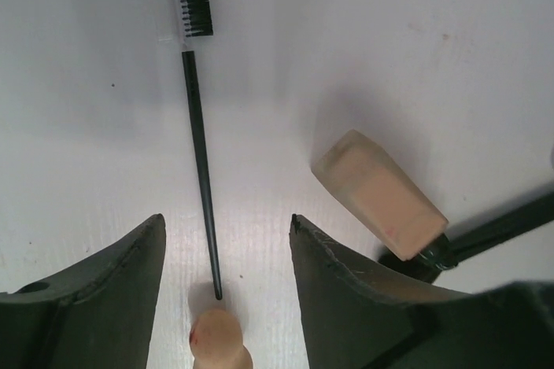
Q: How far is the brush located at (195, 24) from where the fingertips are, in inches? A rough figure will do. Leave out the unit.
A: 3
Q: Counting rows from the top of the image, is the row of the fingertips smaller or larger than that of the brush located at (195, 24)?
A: larger
